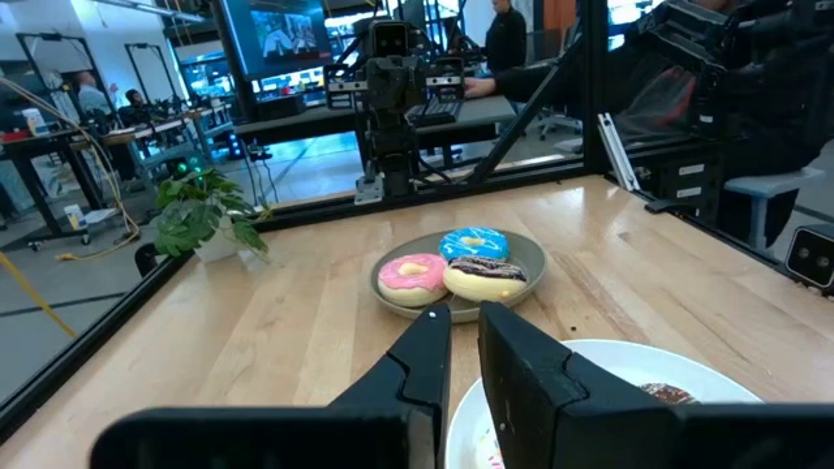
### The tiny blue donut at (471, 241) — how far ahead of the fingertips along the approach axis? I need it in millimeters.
The tiny blue donut at (471, 241): 380 millimeters.

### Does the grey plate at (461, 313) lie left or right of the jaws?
Looks like right.

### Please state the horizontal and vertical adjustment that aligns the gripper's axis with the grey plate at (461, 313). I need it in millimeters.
To line the gripper up with the grey plate at (461, 313) in its own frame, it should move 28 millimeters to the right and 144 millimeters down.

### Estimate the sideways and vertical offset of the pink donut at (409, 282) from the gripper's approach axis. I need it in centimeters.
The in-plane displacement from the gripper axis to the pink donut at (409, 282) amounts to 2.2 centimeters to the left and 13.9 centimeters down.

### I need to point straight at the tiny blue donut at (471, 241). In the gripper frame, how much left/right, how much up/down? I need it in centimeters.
It's 4.9 centimeters to the right and 12.1 centimeters down in the gripper's frame.

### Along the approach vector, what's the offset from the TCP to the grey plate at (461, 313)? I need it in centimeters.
Approximately 25.0 centimeters.

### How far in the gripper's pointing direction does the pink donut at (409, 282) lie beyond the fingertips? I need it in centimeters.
30.5 centimeters in the pointing direction.

